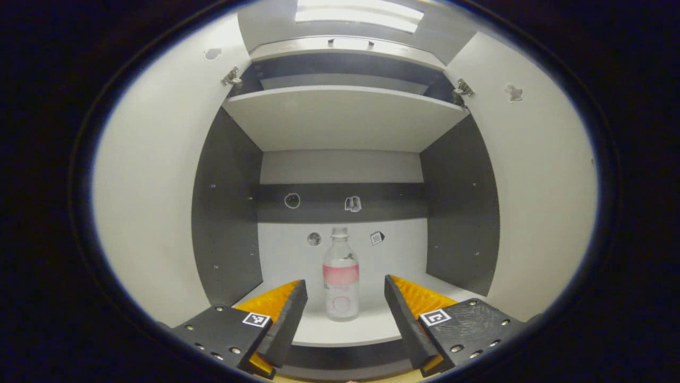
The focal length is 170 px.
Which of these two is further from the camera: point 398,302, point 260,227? Point 260,227
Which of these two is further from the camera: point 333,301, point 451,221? Point 451,221
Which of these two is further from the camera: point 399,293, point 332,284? Point 332,284
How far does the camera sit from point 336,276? 24.8 centimetres
